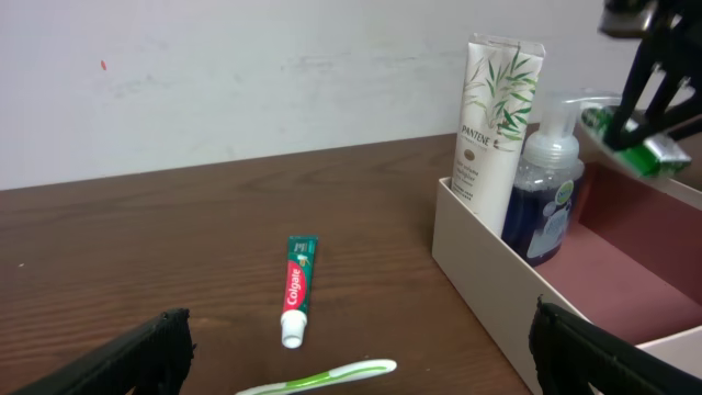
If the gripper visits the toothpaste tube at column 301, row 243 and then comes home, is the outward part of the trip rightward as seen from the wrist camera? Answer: No.
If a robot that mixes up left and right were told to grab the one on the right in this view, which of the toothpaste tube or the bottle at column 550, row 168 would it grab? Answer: The toothpaste tube.
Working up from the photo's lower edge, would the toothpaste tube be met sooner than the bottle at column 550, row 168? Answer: Yes.
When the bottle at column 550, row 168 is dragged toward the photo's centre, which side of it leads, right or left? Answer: Left.
